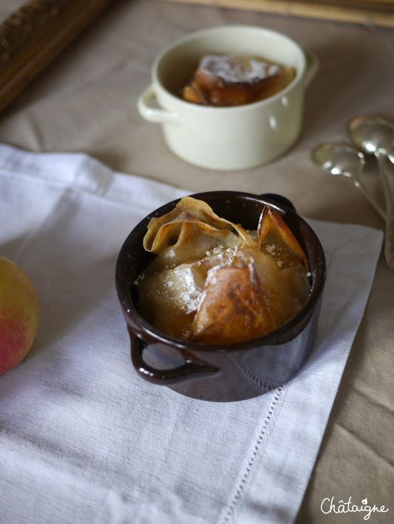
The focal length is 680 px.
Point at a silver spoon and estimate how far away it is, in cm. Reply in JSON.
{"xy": [344, 165], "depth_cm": 44.8}
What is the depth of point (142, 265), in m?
0.356
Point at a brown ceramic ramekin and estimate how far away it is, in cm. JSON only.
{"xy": [234, 358], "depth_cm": 29.8}
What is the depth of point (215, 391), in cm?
32.4
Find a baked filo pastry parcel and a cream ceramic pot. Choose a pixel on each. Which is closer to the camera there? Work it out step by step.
Baked filo pastry parcel: pixel (220, 275), depth ~ 30.6 cm
Cream ceramic pot: pixel (228, 122), depth ~ 42.3 cm
Compare the depths: 30.6 < 42.3
Closer to the camera: baked filo pastry parcel
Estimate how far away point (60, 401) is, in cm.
34.6
